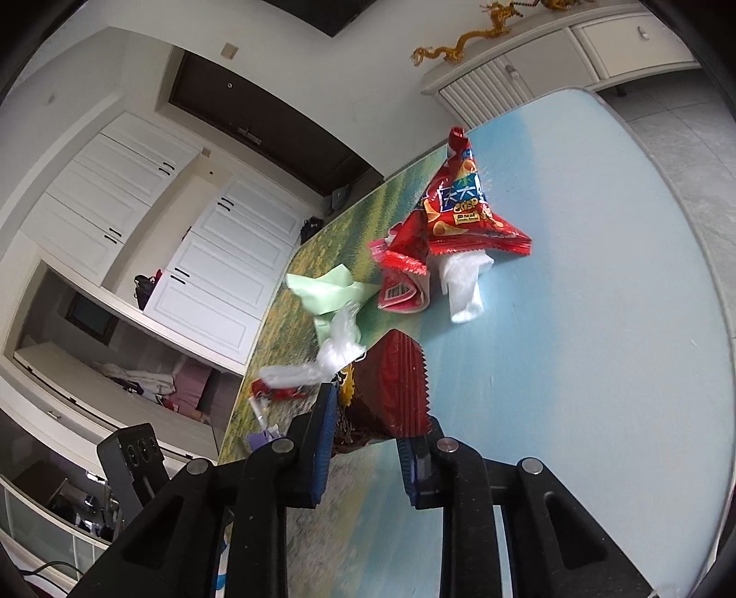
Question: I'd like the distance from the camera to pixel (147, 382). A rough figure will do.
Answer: about 7 ft

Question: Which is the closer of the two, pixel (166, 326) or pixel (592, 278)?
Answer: pixel (592, 278)

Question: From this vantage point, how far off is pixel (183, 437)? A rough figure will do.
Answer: about 6 ft

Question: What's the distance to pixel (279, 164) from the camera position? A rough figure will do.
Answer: about 7 ft

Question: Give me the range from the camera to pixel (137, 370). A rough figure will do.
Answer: about 7 ft

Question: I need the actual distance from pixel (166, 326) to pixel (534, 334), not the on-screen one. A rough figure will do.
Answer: about 7 ft

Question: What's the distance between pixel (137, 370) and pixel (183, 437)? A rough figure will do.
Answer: about 3 ft

